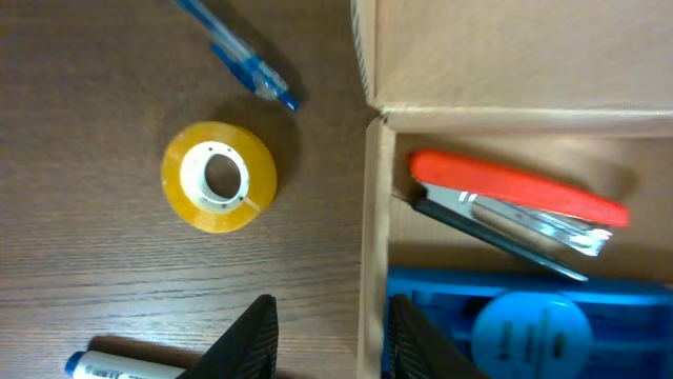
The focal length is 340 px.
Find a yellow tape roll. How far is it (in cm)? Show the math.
Position in the image: (216, 214)
Edges: (162, 177), (276, 177)
Size in pixels = 276 - 162 = 114 px
Actual size ≈ 5.7 cm
Distance from the camera = focal length * actual size / size in pixels = 340 * 5.7 / 114 = 17.0 cm
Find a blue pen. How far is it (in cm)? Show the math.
Position in the image: (260, 79)
Edges: (226, 65), (246, 44)
Size in pixels = sqrt((246 - 226)^2 + (65 - 44)^2) = 29 px
Actual size ≈ 1.5 cm
Distance from the camera = focal length * actual size / size in pixels = 340 * 1.5 / 29 = 17.6 cm
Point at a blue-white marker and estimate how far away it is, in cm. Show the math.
Position in the image: (92, 364)
Edges: (66, 364), (161, 364)
Size in pixels = 161 - 66 = 95 px
Actual size ≈ 5.3 cm
Distance from the camera = focal length * actual size / size in pixels = 340 * 5.3 / 95 = 19.0 cm
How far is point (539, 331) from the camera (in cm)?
15.9
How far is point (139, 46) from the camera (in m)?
0.182
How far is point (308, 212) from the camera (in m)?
0.188
